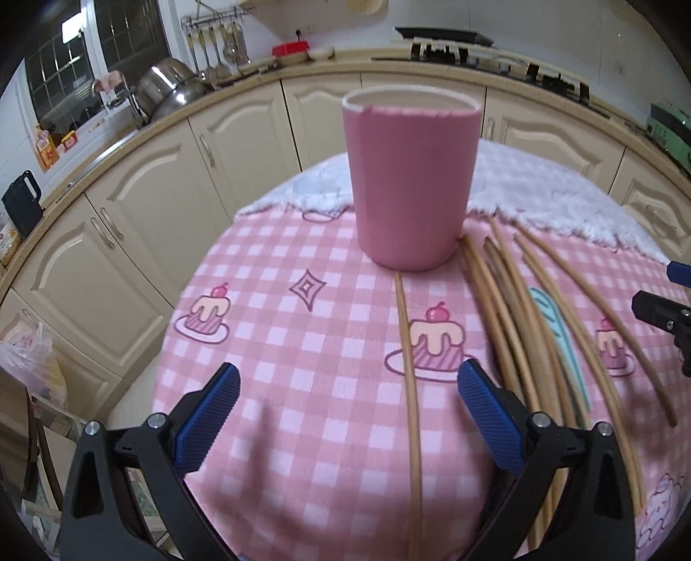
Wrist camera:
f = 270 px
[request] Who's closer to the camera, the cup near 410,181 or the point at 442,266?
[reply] The cup near 410,181.
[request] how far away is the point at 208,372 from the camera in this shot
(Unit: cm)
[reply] 14.7 centimetres.
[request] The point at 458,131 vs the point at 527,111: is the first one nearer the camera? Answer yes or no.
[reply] Yes.
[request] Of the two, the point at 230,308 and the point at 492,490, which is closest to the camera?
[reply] The point at 492,490.
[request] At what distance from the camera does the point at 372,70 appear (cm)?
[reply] 61.1 centimetres.
